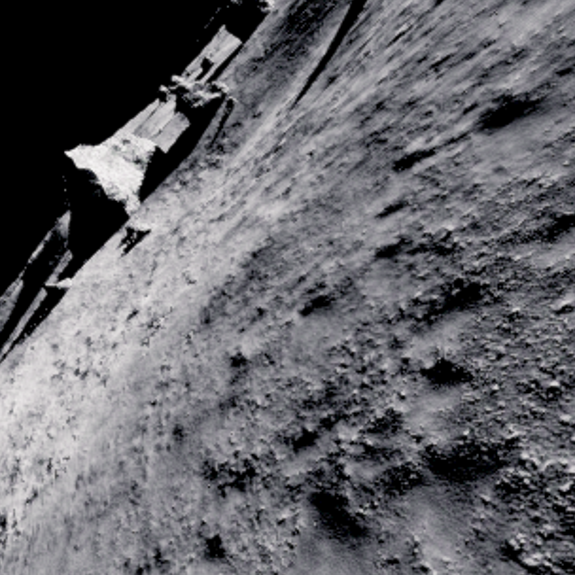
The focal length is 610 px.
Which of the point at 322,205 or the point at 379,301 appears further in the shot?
the point at 322,205

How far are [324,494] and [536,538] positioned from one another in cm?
282

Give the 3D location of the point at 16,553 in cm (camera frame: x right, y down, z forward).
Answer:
(-707, 685, 1537)

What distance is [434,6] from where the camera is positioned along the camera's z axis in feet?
50.7

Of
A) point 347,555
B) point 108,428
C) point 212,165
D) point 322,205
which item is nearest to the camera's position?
point 347,555

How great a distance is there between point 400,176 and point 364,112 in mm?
5054

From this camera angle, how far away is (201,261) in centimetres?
2107

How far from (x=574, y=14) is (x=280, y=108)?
88.8ft

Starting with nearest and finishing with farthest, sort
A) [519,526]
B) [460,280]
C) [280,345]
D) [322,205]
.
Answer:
[519,526]
[460,280]
[280,345]
[322,205]

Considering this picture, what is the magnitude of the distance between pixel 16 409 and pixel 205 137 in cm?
2969

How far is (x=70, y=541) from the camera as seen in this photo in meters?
13.0

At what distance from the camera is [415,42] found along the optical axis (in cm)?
1497

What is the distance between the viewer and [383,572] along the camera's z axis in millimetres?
5831

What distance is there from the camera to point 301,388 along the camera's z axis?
9.07m

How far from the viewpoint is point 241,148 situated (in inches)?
1571

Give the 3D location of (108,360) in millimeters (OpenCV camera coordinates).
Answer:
(-6749, 2679, 22283)

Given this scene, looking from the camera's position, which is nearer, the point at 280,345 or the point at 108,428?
the point at 280,345

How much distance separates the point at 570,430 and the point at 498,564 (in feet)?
3.96

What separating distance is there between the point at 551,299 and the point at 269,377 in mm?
5204

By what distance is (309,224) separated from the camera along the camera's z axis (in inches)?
525

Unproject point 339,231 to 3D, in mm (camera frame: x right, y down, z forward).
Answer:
(945, -1083, 11544)

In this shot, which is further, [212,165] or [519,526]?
[212,165]

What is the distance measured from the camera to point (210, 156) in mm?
46356
